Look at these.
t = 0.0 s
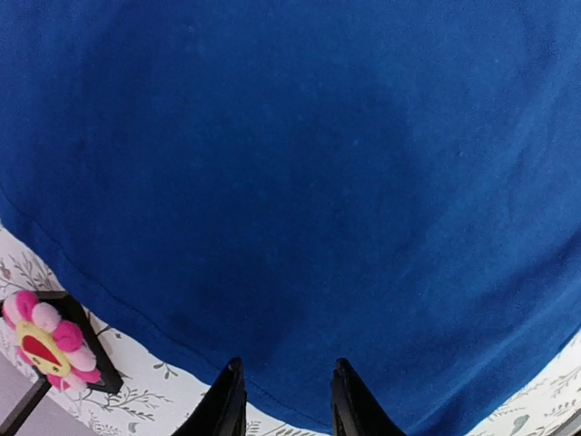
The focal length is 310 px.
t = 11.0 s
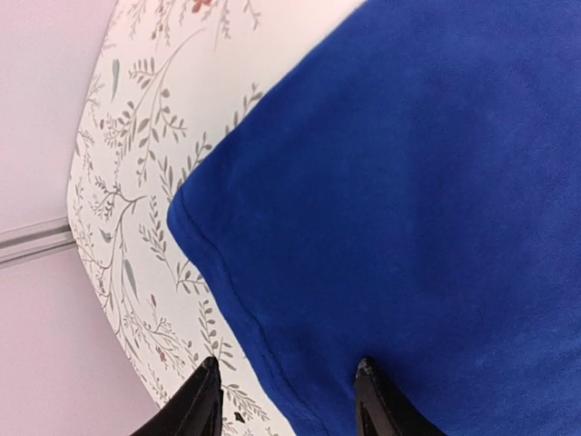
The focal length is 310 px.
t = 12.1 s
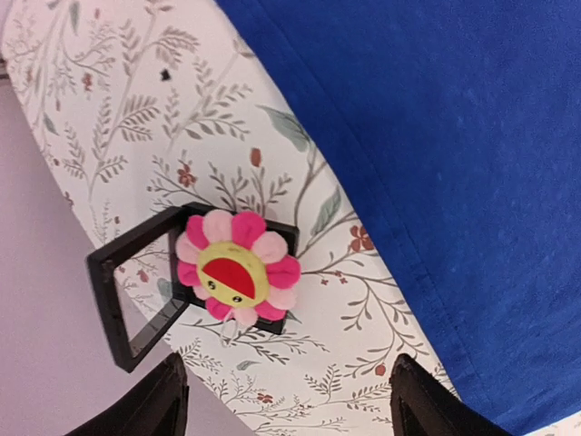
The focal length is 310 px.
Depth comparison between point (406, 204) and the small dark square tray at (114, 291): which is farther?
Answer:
point (406, 204)
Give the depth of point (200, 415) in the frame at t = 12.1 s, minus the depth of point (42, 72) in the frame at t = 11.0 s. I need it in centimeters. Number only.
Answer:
9.0
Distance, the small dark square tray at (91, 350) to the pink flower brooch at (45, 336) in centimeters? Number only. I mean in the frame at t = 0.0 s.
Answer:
2.7
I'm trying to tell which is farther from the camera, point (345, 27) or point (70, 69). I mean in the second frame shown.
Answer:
point (70, 69)
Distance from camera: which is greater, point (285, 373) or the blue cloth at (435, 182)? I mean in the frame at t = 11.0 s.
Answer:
point (285, 373)
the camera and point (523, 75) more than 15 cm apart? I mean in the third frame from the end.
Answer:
No.
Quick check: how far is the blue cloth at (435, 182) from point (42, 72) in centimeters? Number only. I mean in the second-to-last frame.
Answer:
24.2
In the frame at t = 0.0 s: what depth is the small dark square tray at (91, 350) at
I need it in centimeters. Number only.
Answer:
13.6
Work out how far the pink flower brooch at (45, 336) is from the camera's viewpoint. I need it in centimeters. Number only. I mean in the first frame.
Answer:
11.7
